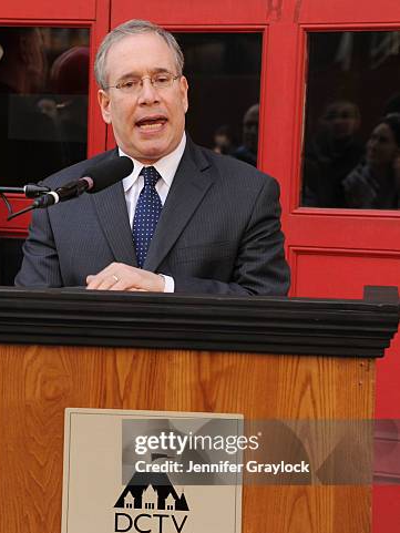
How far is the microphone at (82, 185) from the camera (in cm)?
425.8
